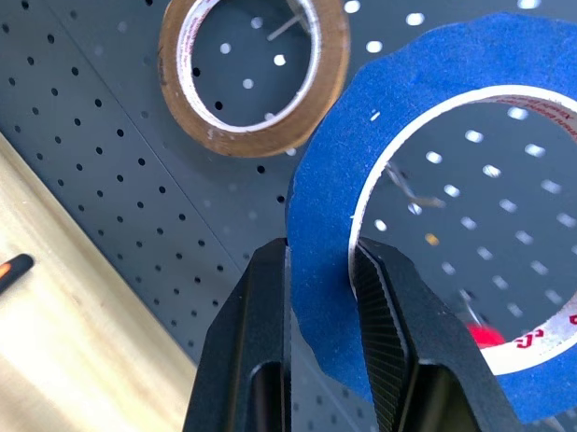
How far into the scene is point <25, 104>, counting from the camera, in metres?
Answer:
Approx. 0.260 m.
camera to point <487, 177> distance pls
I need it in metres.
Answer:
Approx. 0.194 m.
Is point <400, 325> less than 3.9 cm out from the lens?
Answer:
No.
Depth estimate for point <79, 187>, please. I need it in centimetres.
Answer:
Approx. 28.1 cm.
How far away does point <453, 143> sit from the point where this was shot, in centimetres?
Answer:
Approx. 19.2 cm.
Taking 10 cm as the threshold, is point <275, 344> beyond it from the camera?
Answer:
No.
